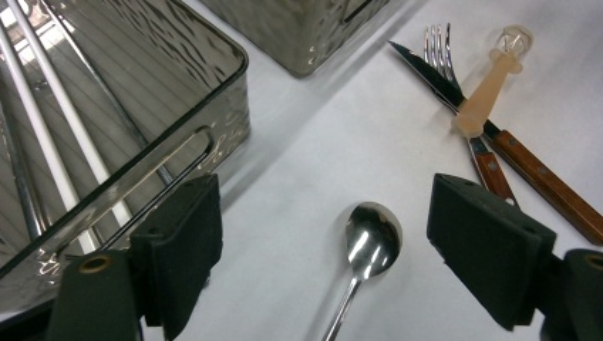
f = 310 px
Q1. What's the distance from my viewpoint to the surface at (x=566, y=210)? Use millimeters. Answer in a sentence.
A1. The surface at (x=566, y=210) appears at a camera distance of 208 mm.

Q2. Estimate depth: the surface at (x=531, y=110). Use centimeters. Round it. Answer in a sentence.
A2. The distance from the camera to the surface at (x=531, y=110) is 24 cm.

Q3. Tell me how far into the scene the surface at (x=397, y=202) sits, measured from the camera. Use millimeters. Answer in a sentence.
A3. Along the camera's viewing axis, the surface at (x=397, y=202) is 207 mm out.

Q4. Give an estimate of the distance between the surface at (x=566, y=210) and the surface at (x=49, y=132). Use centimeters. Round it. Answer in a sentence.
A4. The surface at (x=49, y=132) lies at a distance from the surface at (x=566, y=210) of about 35 cm.

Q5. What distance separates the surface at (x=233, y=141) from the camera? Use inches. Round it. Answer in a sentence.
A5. The surface at (x=233, y=141) sits 8 in from the camera.

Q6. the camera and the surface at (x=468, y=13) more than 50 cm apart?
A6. No

